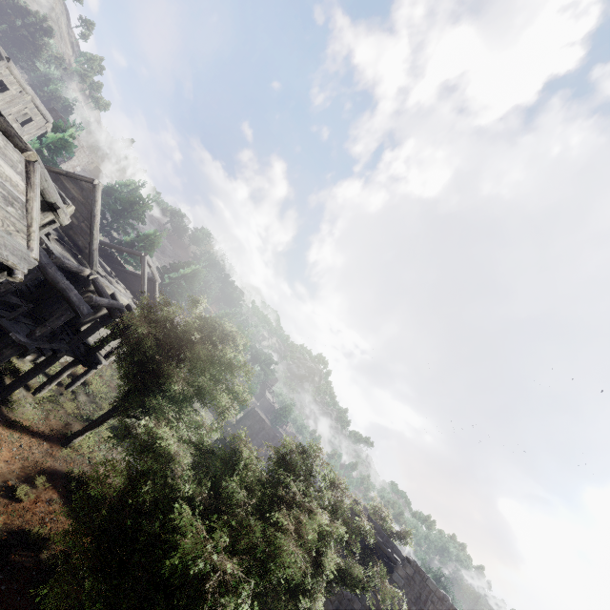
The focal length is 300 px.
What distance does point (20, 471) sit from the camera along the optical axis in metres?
12.1

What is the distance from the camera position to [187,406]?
1565cm

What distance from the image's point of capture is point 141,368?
46.6 feet

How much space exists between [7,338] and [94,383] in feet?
22.8

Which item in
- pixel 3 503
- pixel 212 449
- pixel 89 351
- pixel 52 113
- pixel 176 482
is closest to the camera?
pixel 176 482

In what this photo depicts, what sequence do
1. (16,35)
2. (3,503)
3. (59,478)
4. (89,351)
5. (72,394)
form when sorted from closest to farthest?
(3,503) < (59,478) < (89,351) < (72,394) < (16,35)

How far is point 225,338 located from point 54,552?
9.93m

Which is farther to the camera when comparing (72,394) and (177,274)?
(177,274)

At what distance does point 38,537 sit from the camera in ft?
34.7

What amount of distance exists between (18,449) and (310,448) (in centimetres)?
1213

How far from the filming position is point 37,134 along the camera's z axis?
25.0 metres

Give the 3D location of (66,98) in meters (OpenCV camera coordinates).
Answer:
(-56.95, -49.22, 72.75)

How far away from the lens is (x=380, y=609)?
17094 mm

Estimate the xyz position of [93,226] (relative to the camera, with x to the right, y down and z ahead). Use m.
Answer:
(-11.41, -4.25, 16.48)

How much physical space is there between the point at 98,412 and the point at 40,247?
10.0 meters

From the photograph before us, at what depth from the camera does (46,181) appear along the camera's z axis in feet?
26.2

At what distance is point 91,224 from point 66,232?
1.24 meters

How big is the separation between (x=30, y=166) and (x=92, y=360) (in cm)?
1129

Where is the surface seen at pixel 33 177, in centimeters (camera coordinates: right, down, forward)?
(-638, -300, 718)

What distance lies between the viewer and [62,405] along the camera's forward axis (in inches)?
649

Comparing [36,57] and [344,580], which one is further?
[36,57]

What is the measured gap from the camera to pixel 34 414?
1461 cm
